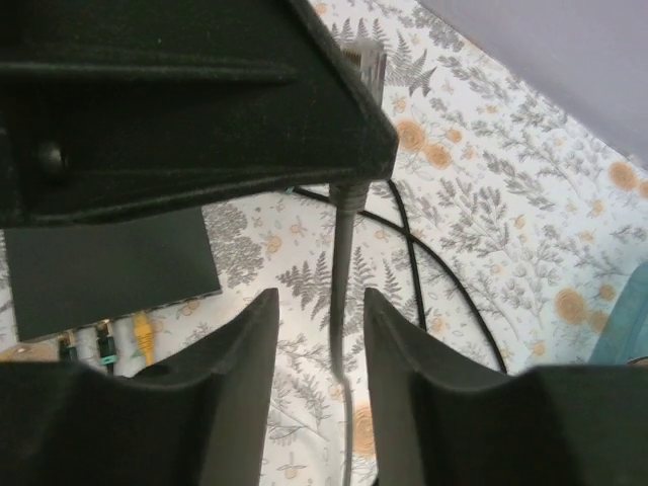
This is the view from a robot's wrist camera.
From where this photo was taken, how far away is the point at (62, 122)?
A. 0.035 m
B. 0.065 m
B
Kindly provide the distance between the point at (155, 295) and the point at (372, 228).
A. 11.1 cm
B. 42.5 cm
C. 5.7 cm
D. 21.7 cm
D
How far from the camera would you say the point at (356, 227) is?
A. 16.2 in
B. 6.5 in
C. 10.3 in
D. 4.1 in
A
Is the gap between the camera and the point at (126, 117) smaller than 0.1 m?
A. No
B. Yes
B
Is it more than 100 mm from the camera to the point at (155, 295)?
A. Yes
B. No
A
